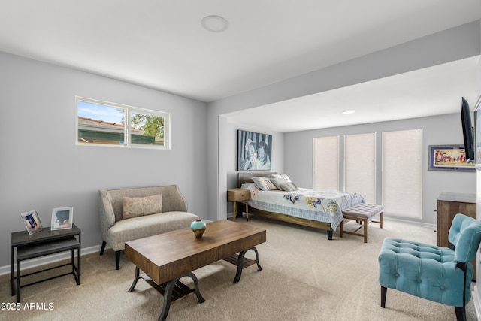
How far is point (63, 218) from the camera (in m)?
2.670
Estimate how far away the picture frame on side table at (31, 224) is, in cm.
249.2
